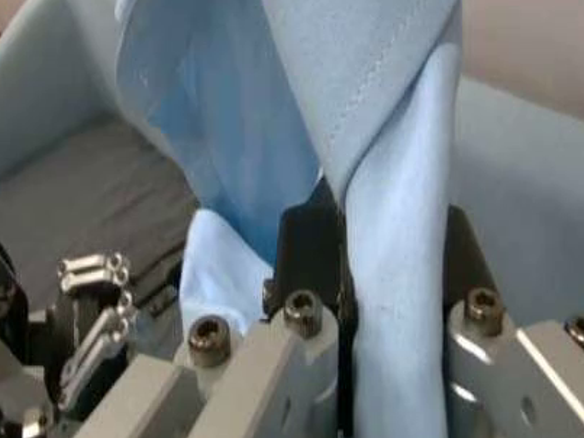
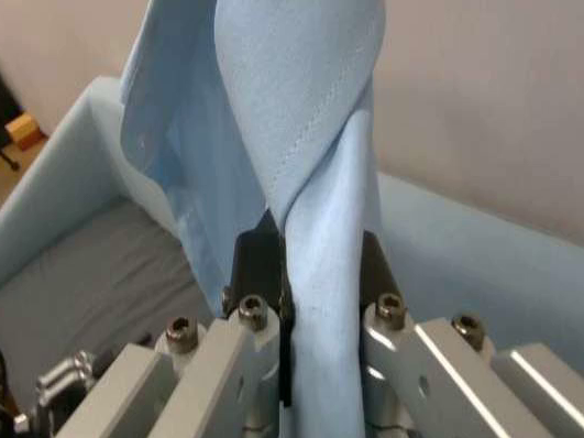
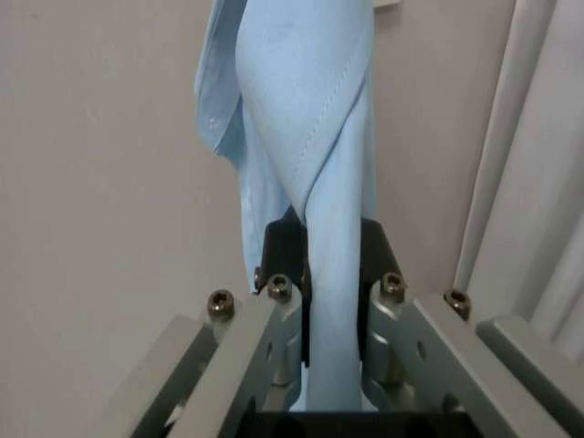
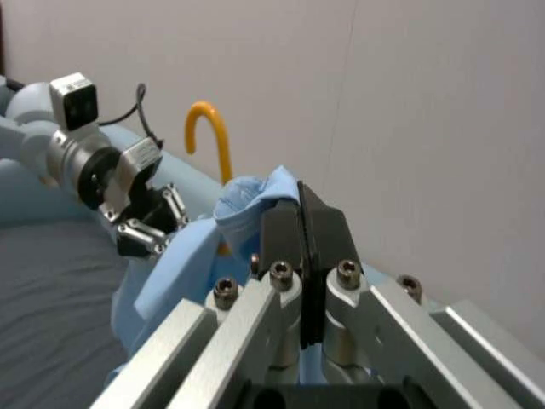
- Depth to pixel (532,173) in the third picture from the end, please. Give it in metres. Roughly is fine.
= 0.6
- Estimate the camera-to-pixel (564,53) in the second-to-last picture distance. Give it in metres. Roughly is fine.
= 0.4
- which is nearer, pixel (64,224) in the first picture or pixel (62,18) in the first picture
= pixel (64,224) in the first picture
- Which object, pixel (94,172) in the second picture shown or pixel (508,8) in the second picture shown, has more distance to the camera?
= pixel (94,172) in the second picture shown
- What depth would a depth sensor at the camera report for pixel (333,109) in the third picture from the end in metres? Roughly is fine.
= 0.1
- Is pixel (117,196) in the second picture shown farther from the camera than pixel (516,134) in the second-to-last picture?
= Yes.
